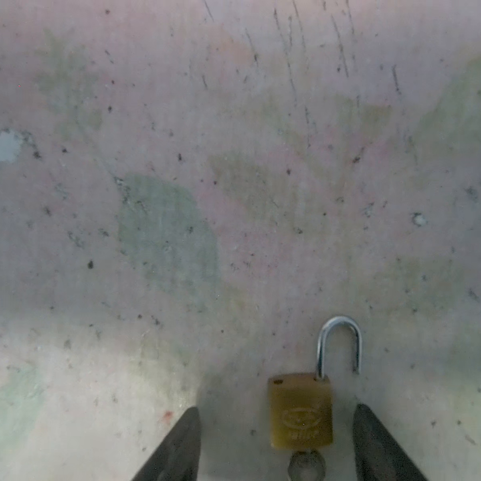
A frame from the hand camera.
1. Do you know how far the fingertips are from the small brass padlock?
0.6 in
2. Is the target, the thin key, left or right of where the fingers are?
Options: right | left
right
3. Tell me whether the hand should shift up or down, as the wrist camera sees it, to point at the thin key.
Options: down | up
down
